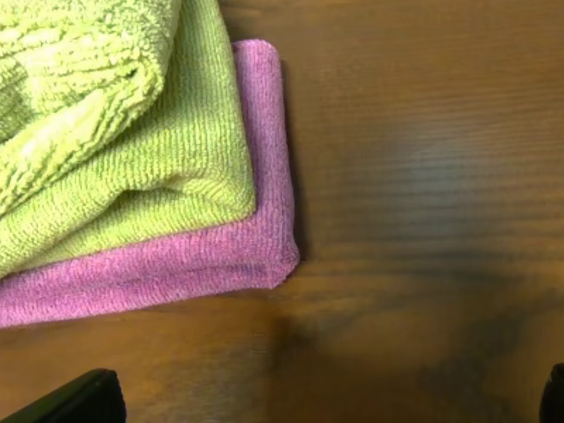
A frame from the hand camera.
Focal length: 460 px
Sighting down the gripper, is the pink-purple cloth near column 186, row 260 within 0.03m of that line? True or false?
Answer: false
What distance along the pointing axis separates the jaws from the green cloth near column 40, row 127? No need to be exact. Tell me briefly.
Answer: 0.06m more.
Can you confirm the jaws are lined up with the green cloth near column 40, row 127 to within 0.047m? True or false?
Answer: false
if the hand moves 0.1m straight ahead, does it still fall short of the pink-purple cloth near column 186, row 260
True or false?
Answer: false
